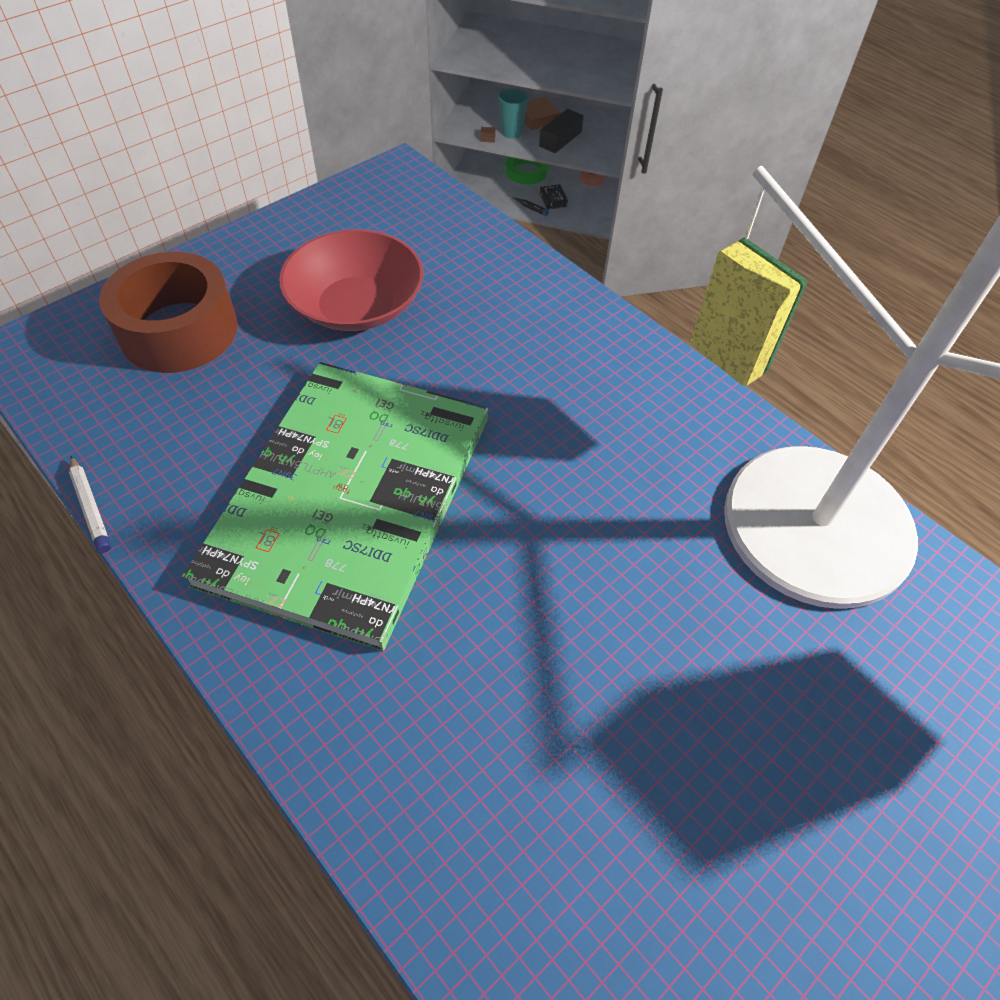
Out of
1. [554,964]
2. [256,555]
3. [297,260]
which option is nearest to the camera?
[554,964]

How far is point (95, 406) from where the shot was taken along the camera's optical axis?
0.683 m

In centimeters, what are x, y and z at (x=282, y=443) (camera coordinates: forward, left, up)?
(64.4, 17.5, 4.6)

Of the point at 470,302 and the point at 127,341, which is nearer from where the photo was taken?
the point at 127,341

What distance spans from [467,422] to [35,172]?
631mm

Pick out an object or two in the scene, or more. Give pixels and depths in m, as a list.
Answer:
- pencil [89, 507]: 0.613 m
- book [342, 505]: 0.612 m

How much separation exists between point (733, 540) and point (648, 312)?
1278mm

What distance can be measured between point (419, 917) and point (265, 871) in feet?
2.515

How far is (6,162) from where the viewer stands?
0.876 metres

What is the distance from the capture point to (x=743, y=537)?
0.608 meters

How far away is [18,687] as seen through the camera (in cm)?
126.6

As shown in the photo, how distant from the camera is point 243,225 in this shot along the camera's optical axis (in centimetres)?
82.6

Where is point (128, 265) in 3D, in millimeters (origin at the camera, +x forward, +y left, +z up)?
(714, 332, 209)

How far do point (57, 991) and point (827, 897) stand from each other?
1031mm

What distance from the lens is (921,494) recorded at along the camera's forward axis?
1.531m

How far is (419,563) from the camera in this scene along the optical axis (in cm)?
59.3

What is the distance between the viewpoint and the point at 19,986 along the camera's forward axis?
1039 millimetres

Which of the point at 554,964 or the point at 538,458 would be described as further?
the point at 538,458
